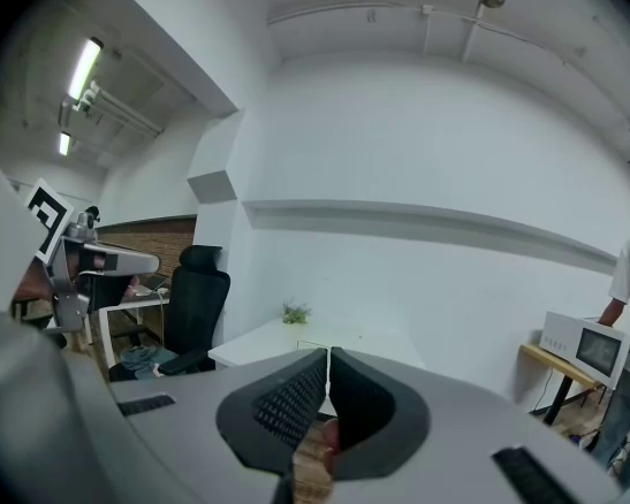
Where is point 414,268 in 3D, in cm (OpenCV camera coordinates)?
(57.5, 9.3, 91.3)

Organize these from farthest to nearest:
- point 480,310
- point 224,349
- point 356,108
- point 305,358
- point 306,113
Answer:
point 306,113 > point 356,108 > point 480,310 > point 224,349 > point 305,358

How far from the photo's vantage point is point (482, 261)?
2.583ft

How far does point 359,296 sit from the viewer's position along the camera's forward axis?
3.228ft

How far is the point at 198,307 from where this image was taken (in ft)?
3.03

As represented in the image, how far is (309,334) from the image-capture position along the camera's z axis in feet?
2.72

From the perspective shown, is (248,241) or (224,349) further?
(248,241)

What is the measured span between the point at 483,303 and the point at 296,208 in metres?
1.35

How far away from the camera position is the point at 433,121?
808 mm

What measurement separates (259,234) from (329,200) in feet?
1.89

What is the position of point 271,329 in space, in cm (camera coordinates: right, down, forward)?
(-23.1, 39.7, 84.2)

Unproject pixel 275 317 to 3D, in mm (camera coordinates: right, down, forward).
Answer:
(-269, 435, 1121)

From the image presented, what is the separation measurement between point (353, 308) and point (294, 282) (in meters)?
0.41

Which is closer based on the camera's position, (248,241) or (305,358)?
(305,358)

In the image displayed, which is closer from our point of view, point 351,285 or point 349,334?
point 349,334

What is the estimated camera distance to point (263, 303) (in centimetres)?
116.1

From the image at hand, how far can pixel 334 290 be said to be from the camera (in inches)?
40.60

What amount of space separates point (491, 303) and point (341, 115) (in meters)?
1.54

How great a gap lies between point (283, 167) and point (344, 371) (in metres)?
1.17

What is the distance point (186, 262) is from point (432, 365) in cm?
168.7

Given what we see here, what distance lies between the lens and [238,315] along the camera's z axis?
45.01 inches

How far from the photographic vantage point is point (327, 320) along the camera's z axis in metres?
1.02

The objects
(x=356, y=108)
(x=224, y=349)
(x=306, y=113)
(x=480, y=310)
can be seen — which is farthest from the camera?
(x=306, y=113)
